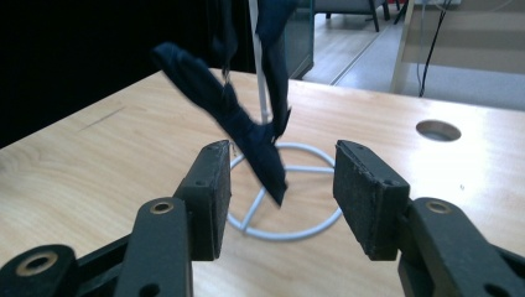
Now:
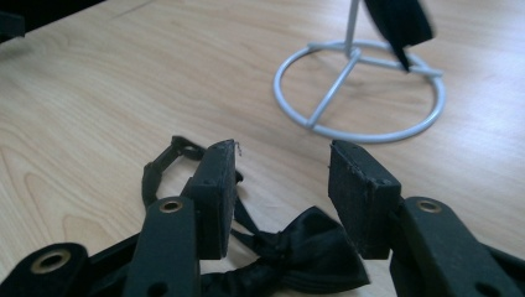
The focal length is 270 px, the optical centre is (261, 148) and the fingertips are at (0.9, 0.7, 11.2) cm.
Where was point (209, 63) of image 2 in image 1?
[164, 172]
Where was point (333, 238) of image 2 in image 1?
out of view
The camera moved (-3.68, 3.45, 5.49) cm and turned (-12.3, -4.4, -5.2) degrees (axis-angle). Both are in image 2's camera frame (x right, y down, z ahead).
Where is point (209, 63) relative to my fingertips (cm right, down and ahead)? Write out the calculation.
Match in image 1: (164, 172)
Lens distortion: small
Corrected for the turn = (164, 172) rotated by (12.3, 4.4, 5.2) degrees = (187, 106)
Disparity in y = 106 - 63 = 43 px
Pixels from centre = 106 - 148 = -42 px
Depth = (focal length × move down - pixels from centre × move ahead) / disparity = (270 × 3.45 - (-42) × 5.49) / 43 = (931.5 - (-230.58)) / 43 = 1162.08 / 43 = 27.0 cm
Right of the camera = (x - centre x) × depth / focal length = (209 - 261) × 27.0 / 270 = -5.2 cm
Down from the camera = (y - centre y) × depth / focal length = (63 - 148) × 27.0 / 270 = -8.5 cm
From the fingertips = (right, down, depth) - fingertips = (-5.2, -8.5, 27.0) - (0.9, 0.7, 11.2) = (-6.1, -9.2, 15.8) cm
Between the fingers? no
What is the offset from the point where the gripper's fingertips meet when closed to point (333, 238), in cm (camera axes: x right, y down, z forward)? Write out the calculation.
Match in image 1: out of view, so can't triangulate
Depth ≈ 13.1 cm
Right of the camera = (x - centre x) × depth / focal length = (333 - 261) × 13.1 / 270 = 3.5 cm
Down from the camera = (y - centre y) × depth / focal length = (238 - 148) × 13.1 / 270 = 4.4 cm
From the fingertips = (right, down, depth) - fingertips = (3.5, 4.4, 13.1) - (0.9, 0.7, 11.2) = (2.6, 3.7, 1.9) cm
Between the fingers? no
